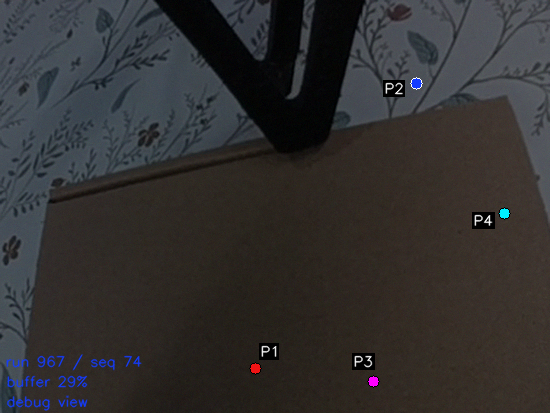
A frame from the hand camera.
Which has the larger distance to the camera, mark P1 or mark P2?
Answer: mark P2
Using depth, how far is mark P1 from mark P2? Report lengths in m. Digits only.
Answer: 0.147
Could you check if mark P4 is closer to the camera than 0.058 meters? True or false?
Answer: False
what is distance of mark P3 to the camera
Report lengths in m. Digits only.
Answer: 0.111
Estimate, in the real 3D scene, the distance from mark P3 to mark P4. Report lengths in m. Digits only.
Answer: 0.053
